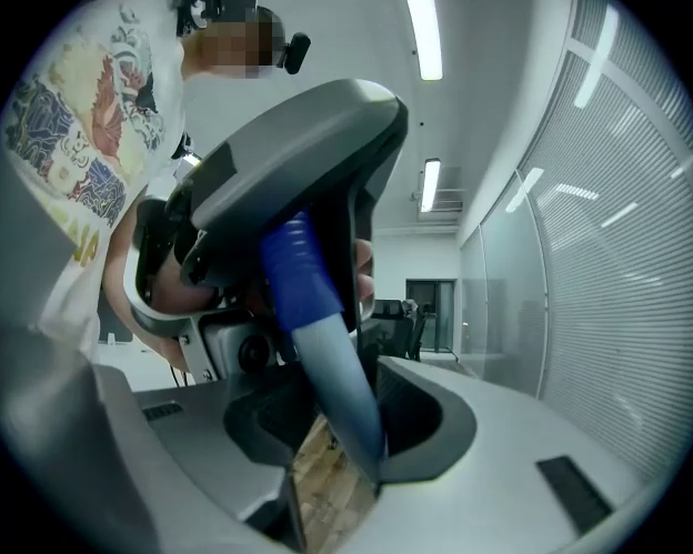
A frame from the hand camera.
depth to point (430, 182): 2.26 m
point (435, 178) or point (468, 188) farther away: point (468, 188)
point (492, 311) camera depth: 1.96 m
